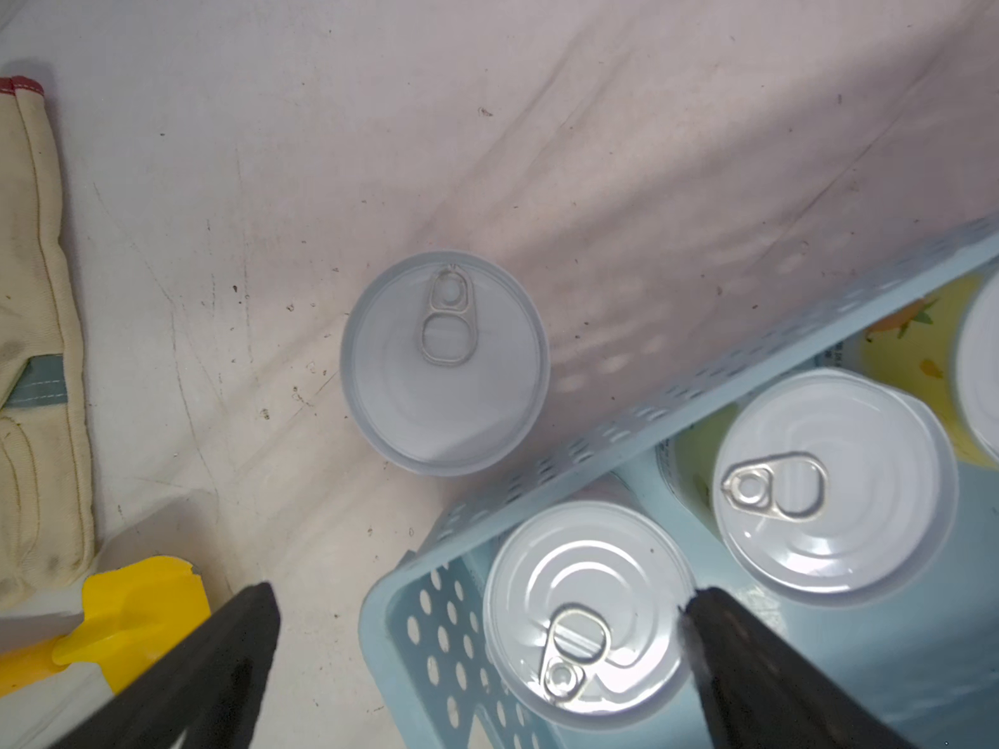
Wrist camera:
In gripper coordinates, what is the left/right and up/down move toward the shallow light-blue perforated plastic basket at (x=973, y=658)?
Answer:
right: 225 mm, down: 113 mm
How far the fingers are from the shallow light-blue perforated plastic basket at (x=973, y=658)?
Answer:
approximately 258 mm
